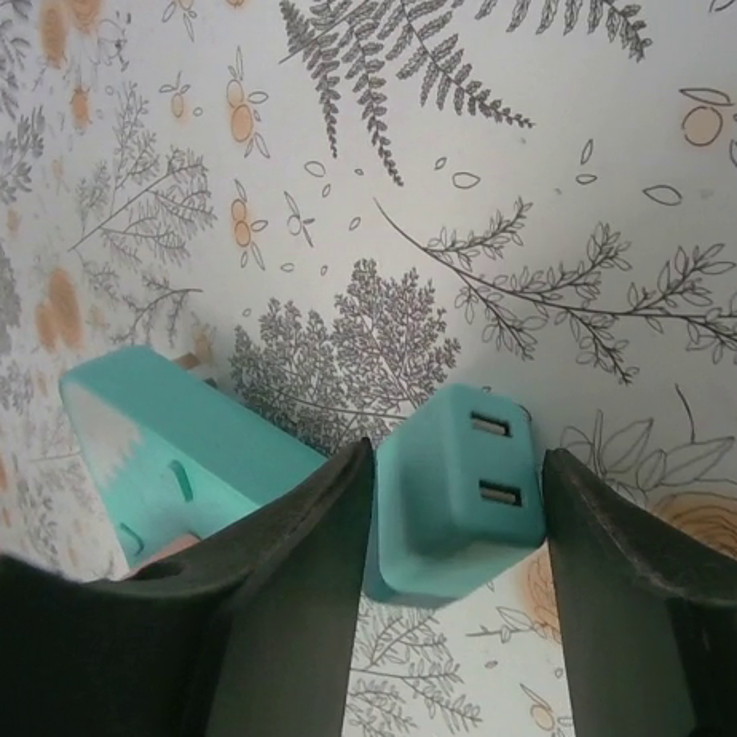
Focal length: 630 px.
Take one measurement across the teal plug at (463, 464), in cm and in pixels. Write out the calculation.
True size ≈ 5.3 cm
Edge pixels: (451, 601), (470, 386)
Size in pixels = √((470 − 451)² + (601 − 386)²) = 216 px
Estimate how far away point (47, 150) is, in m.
0.32
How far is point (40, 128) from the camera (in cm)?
32.3
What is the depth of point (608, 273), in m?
0.14
